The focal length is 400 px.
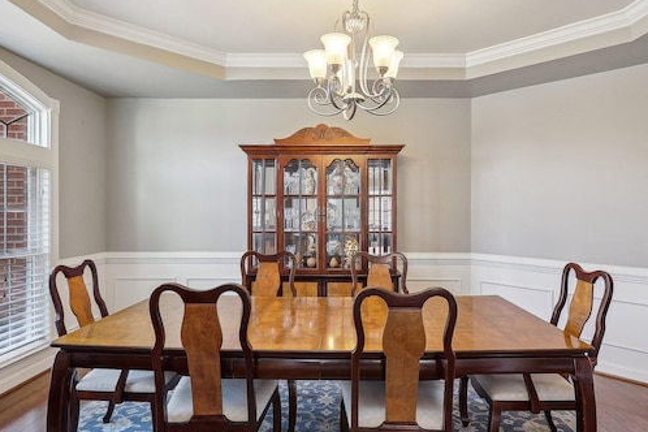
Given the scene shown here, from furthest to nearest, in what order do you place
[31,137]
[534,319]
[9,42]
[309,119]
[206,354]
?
[309,119] > [31,137] > [9,42] > [534,319] > [206,354]

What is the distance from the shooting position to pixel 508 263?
3.75m

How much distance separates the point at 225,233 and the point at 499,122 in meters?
2.93

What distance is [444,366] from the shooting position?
169 centimetres

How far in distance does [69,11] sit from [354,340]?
2793 mm

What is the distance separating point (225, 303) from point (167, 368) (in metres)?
0.83

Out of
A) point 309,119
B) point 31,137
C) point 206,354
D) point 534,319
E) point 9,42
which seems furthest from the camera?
point 309,119

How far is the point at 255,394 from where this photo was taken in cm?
191

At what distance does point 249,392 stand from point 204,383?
191 mm

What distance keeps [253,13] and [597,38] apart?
8.11 ft

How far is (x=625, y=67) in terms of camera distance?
10.1ft

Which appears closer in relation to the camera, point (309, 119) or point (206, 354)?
point (206, 354)

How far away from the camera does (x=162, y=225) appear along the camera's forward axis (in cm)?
415

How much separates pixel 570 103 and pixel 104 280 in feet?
15.4

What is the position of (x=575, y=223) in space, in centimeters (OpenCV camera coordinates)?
(219, 6, 339)

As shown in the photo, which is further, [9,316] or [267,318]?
[9,316]

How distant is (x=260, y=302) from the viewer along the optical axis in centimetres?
262

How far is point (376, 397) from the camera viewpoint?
1860 mm

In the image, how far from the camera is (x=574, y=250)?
11.2 ft

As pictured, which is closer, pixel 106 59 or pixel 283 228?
pixel 106 59

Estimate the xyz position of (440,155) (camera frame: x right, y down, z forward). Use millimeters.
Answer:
(1182, -614, 3983)

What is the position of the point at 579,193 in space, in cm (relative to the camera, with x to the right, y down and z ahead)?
(221, -20, 337)

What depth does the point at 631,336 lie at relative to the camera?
3.10 metres
